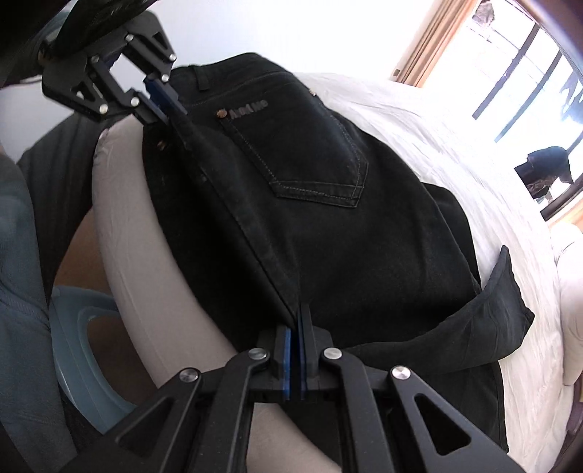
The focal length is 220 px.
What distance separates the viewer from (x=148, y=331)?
4.44 inches

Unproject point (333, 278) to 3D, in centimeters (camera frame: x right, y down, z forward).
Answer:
(2.4, 1.6, 13.2)

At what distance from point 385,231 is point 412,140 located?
25.2 cm

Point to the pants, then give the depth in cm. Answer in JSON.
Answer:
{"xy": [327, 225], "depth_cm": 13.6}

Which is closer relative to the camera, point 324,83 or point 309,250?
point 309,250

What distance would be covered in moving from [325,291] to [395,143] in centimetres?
25.5

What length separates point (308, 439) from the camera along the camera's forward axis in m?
0.107

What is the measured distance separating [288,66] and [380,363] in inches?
58.27

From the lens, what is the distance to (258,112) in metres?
0.152

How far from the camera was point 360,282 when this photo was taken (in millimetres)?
131

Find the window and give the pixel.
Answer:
(517,72)

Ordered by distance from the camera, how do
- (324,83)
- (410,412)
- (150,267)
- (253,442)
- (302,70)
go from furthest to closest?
(302,70) → (324,83) → (150,267) → (253,442) → (410,412)

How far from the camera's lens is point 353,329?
13.0 centimetres

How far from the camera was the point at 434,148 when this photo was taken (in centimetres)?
30.2

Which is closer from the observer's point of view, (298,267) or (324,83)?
(298,267)

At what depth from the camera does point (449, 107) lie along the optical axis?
1.771 feet

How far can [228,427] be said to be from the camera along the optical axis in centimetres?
4.3

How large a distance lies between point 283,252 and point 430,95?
2.642 ft

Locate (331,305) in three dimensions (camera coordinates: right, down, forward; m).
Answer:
(0.023, 0.031, 0.128)
